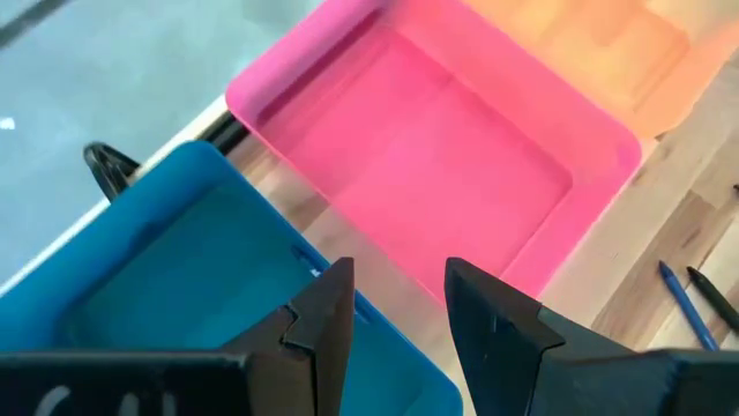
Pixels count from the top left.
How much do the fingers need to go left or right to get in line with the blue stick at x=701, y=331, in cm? 25.6 centimeters right.
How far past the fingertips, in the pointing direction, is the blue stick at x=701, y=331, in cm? 15.3 centimeters forward.
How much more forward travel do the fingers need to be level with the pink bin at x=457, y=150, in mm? 233 millimeters or so.
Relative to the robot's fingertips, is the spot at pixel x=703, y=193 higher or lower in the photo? In the photo, the spot at pixel x=703, y=193 appears higher than the robot's fingertips.
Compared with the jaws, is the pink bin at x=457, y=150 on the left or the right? From what I can see, right.
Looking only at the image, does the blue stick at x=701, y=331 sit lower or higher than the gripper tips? The blue stick at x=701, y=331 is lower in the image.
